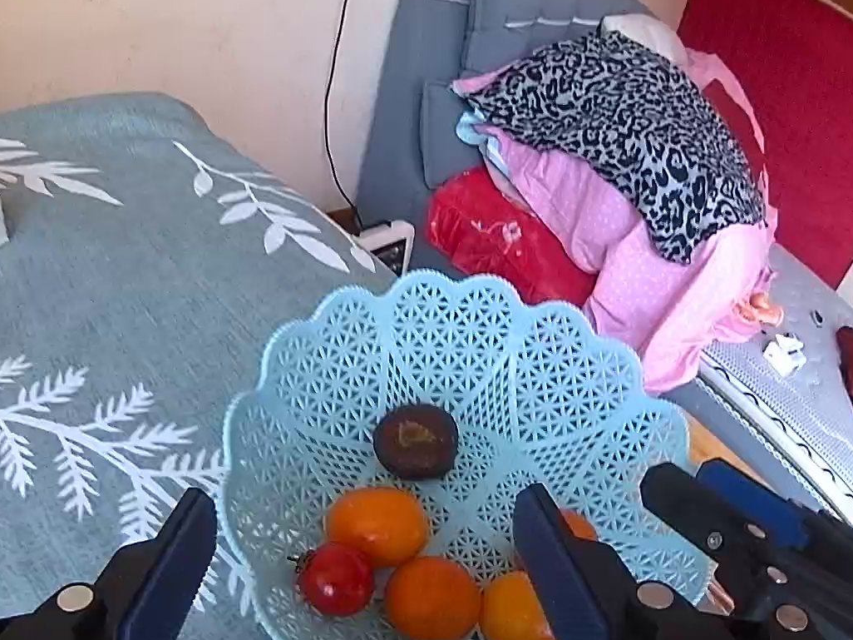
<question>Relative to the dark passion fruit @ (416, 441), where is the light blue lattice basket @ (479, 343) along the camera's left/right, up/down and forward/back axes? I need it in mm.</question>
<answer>Right: 37 mm / up: 46 mm / forward: 39 mm.</answer>
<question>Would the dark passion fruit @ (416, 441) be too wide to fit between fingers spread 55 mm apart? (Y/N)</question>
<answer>N.</answer>
